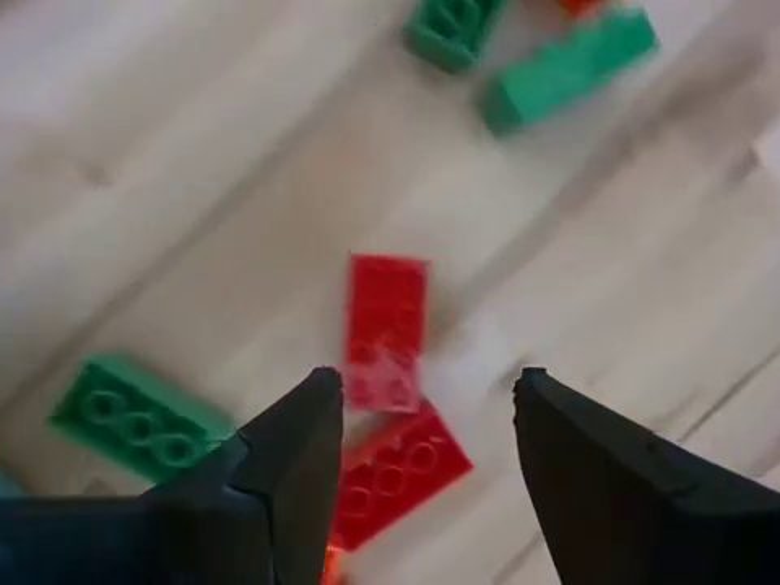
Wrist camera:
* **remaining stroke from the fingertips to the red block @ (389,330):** 10.2 centimetres
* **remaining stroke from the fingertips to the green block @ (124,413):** 7.9 centimetres
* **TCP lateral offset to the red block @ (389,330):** left 0.7 centimetres
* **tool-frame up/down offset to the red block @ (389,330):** down 3.1 centimetres
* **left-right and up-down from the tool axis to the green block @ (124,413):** left 11.0 centimetres, then down 5.6 centimetres
